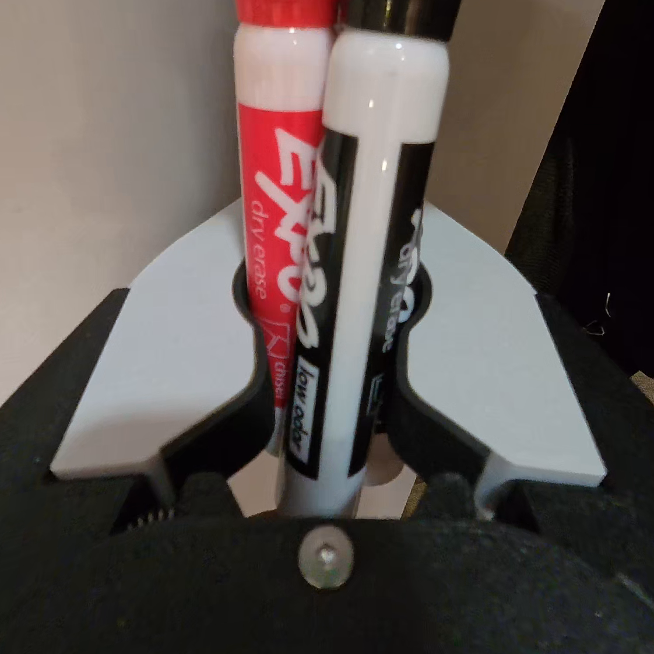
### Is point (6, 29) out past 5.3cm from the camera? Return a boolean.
true

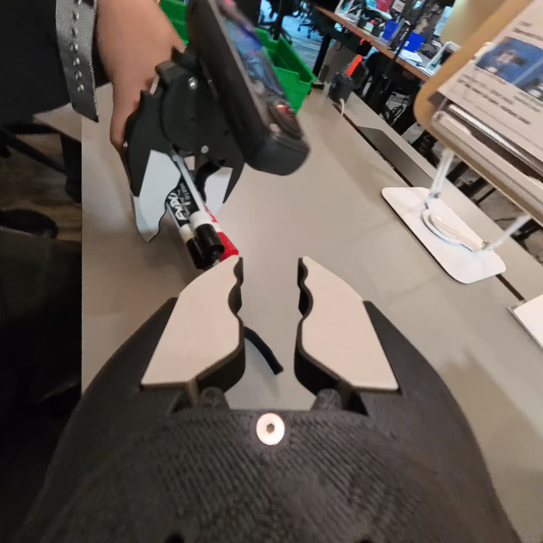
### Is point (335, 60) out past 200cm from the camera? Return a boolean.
true

